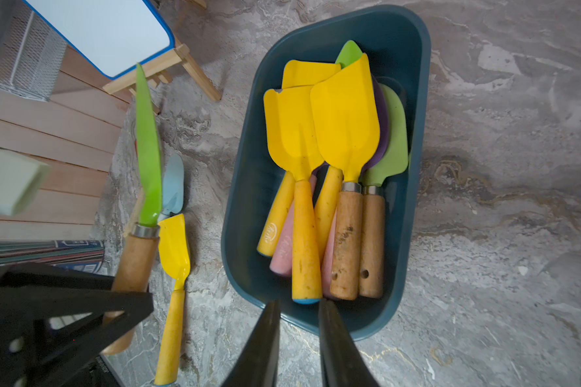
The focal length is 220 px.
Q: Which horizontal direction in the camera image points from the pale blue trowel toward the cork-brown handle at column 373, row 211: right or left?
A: right
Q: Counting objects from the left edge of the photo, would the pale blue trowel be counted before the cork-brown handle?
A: yes
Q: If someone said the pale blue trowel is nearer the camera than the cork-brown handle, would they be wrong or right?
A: wrong
